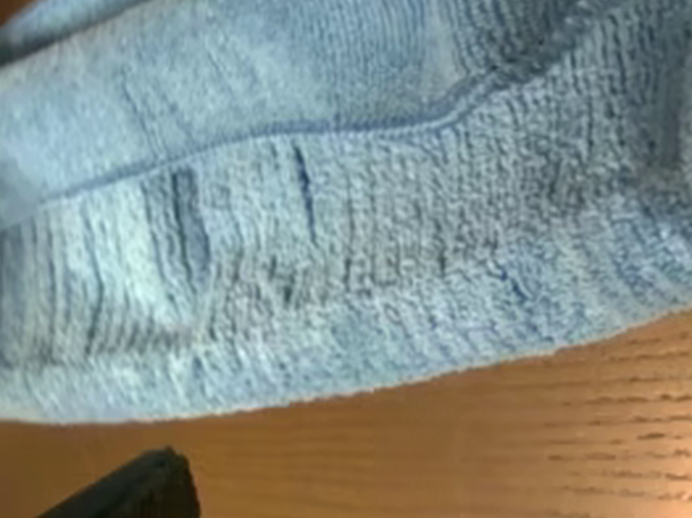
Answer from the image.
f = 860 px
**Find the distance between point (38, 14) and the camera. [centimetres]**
28.5 centimetres

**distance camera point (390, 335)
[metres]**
0.180 metres

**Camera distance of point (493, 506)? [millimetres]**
186 millimetres

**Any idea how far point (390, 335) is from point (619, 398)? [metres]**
0.049 metres

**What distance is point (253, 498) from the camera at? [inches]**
9.8 inches

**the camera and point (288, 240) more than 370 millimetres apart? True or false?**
false

